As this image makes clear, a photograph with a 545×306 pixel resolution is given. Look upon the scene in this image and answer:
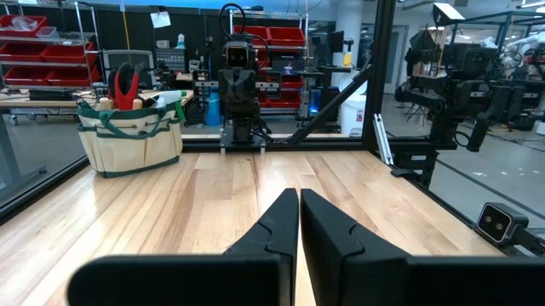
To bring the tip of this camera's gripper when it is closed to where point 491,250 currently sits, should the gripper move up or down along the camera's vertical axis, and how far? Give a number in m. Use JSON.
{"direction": "down", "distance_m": 0.113}

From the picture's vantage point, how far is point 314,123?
2.474ft

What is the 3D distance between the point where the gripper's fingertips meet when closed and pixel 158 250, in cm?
32.4

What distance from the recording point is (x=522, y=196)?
238.6 centimetres

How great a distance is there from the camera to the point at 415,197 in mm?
527

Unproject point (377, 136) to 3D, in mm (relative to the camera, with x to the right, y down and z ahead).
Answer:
(280, -52, 748)

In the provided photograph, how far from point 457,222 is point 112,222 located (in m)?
0.552

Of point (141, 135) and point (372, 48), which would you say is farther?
point (372, 48)

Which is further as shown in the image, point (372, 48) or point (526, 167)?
point (526, 167)

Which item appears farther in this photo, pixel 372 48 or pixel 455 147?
pixel 455 147

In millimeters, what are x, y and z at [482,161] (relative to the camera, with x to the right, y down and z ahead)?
(2442, 67, 3207)

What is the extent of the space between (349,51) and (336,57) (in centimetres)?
19.4

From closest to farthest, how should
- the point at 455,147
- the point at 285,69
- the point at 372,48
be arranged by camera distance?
1. the point at 372,48
2. the point at 455,147
3. the point at 285,69

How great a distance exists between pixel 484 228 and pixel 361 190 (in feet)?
0.676

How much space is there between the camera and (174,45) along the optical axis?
448.0cm

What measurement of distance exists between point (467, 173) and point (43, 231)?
3.384 m

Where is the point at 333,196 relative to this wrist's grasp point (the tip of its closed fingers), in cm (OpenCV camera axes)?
(10.2, 6.0, 41.7)

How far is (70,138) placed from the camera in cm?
356.2

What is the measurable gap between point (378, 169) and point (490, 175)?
2.916m

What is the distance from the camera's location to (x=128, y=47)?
4.415 m

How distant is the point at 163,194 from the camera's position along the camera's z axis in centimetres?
51.7

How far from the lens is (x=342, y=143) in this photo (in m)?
0.807

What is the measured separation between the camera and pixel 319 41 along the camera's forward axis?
4420 mm

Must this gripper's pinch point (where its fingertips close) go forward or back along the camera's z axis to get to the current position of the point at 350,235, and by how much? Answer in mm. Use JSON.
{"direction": "back", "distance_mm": 42}

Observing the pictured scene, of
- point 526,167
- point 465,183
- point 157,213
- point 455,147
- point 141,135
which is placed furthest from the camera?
point 526,167

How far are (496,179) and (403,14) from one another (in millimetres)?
3524

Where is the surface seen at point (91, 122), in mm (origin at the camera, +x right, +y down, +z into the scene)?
(-361, -64, 538)
